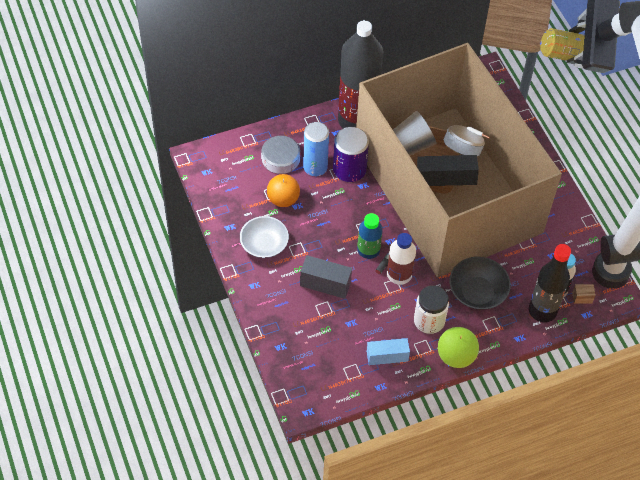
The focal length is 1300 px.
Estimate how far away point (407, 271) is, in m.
2.661
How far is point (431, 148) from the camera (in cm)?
288.4
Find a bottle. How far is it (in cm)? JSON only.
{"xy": [401, 259], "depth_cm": 262.0}
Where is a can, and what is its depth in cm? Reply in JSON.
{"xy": [316, 149], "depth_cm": 275.5}
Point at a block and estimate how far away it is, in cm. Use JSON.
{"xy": [449, 170], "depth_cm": 272.1}
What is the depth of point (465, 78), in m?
2.841
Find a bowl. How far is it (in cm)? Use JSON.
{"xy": [480, 283], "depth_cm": 270.2}
